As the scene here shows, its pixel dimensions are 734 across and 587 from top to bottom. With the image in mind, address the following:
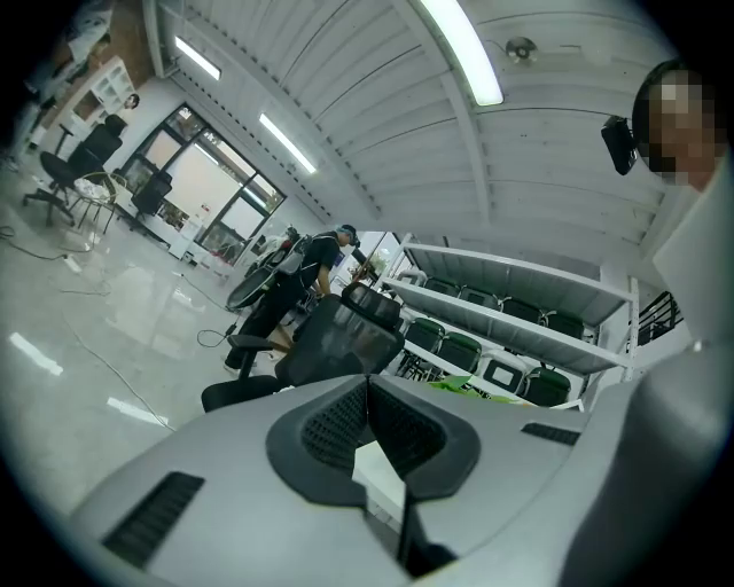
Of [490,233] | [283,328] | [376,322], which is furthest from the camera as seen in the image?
[283,328]

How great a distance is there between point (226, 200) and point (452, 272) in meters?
4.731

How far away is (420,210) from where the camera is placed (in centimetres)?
264.1

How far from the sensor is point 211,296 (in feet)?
7.303

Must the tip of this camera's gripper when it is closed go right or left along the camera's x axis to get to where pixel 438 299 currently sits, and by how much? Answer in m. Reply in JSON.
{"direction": "right", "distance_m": 0.521}

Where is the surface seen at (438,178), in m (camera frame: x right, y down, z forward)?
(0.894, -1.422, 1.924)

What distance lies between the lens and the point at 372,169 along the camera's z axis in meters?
2.355

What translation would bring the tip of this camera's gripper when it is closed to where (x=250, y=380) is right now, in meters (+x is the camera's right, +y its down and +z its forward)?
(-0.539, 0.357, 0.533)

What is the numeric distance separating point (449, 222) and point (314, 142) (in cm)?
236.5

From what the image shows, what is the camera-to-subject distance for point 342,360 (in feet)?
2.810

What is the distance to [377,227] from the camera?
3482 millimetres

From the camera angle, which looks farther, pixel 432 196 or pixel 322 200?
pixel 322 200

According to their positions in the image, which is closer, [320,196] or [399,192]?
[399,192]

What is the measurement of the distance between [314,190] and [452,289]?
387.6 centimetres

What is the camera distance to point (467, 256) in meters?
1.298

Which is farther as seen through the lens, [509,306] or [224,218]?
[224,218]

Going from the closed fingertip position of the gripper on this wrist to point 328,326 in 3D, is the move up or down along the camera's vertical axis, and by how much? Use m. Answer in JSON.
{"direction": "down", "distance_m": 0.150}

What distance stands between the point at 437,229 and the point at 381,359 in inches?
91.49

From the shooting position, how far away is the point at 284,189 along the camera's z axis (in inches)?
146.23

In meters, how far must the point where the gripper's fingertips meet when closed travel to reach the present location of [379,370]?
0.821

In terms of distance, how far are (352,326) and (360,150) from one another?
8.175 ft

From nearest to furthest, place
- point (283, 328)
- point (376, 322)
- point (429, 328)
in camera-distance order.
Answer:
point (376, 322) < point (429, 328) < point (283, 328)

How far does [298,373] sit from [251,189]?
4440mm

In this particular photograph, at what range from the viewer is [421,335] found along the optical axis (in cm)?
136.3

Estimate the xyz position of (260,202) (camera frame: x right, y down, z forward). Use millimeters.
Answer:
(-2592, -2093, 3550)

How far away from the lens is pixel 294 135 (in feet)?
7.459

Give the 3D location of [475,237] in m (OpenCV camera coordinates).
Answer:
(1.474, -0.710, 2.143)
